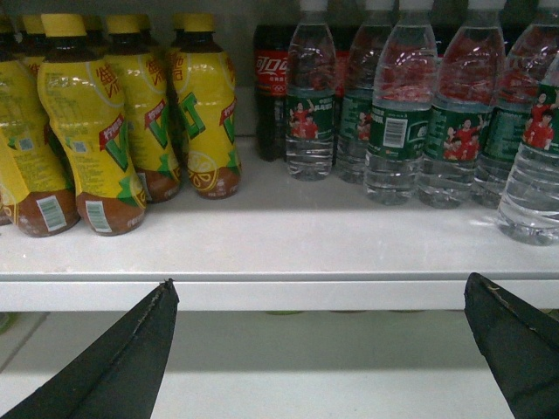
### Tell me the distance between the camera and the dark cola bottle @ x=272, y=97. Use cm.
About 48.9 cm.

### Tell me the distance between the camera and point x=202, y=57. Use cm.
About 35.8 cm.

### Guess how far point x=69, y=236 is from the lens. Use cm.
About 37.1 cm.

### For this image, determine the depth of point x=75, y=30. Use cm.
About 28.8 cm.

